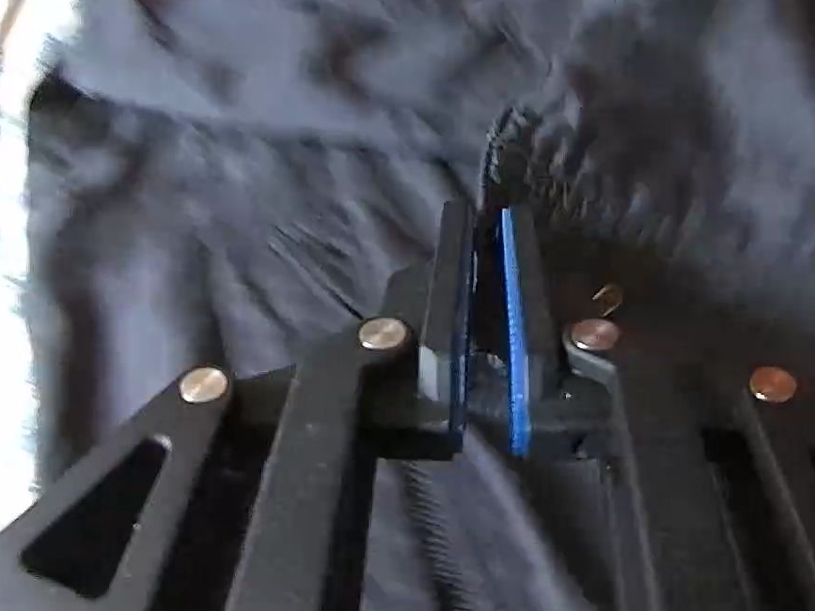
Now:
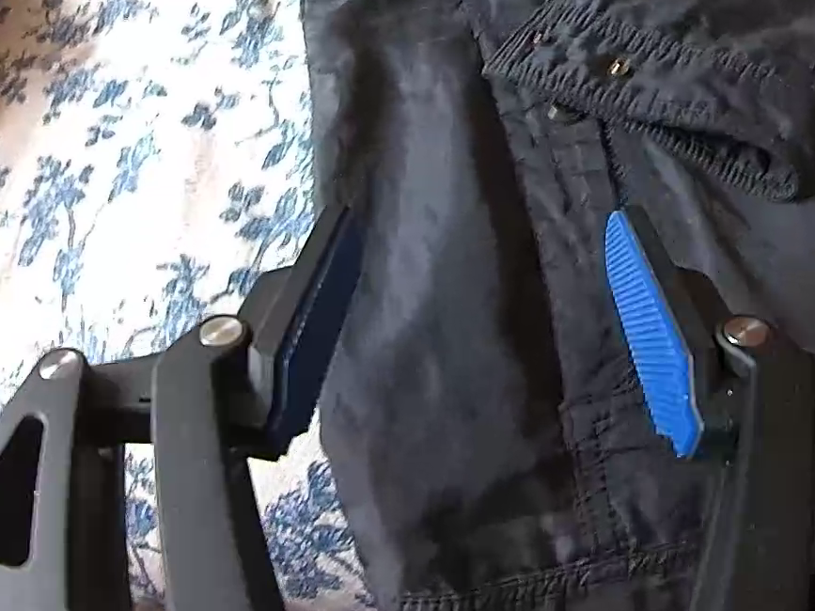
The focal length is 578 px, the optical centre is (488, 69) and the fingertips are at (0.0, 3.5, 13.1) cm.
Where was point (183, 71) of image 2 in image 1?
out of view
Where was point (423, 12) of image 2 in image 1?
[153, 212]
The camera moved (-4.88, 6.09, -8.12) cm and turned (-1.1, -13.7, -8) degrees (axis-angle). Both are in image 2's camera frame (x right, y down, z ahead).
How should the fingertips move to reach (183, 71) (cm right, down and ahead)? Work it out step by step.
In image 1: out of view, so can't triangulate
Estimated depth ≈ 25.4 cm
Right of the camera ≈ -14.8 cm
Down from the camera ≈ 0.1 cm
From the fingertips = (right, down, depth) - fingertips = (-14.8, 0.1, 25.4) - (0.0, 3.5, 13.1) = (-14.8, -3.4, 12.3) cm
Is that point where the fingertips would close? no
